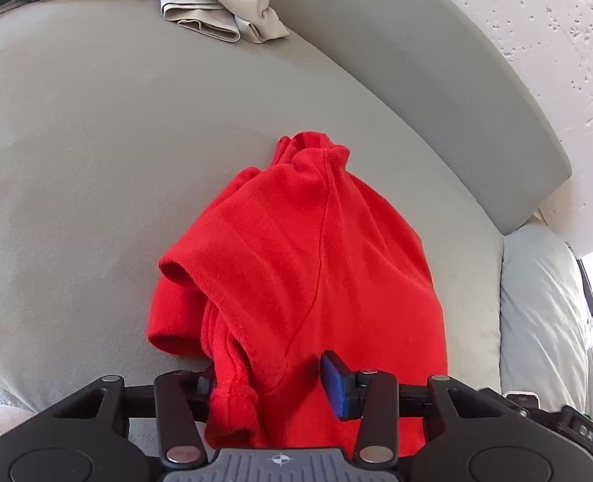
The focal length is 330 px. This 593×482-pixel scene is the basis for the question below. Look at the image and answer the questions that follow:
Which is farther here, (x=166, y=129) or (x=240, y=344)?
(x=166, y=129)

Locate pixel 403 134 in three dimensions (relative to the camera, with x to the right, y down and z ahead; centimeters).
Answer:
(17.3, -17.5, 49.2)

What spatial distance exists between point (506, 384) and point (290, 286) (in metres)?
0.418

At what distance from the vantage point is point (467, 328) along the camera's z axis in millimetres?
342

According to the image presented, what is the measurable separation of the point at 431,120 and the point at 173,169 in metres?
0.498

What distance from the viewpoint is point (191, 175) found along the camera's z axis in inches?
8.20

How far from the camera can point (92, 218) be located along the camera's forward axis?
149 mm

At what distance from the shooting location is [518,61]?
0.511 meters

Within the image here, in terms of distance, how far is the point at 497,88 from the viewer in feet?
1.592

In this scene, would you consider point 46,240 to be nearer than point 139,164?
Yes

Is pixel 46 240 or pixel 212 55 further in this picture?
pixel 212 55

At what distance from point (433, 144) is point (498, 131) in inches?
5.64

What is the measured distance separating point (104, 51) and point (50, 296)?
22.9 cm

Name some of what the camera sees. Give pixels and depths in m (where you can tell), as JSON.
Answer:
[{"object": "pale cushion", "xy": [539, 314], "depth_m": 0.439}, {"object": "speckled white wall", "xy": [565, 34]}, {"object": "grey backrest", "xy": [433, 100], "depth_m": 0.519}, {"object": "grey couch seat", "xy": [56, 189], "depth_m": 0.142}]

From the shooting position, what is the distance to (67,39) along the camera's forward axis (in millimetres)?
202

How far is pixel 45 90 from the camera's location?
6.53 inches

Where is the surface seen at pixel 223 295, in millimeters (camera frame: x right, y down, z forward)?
(-26, 19, 112)

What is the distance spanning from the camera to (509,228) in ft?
1.946
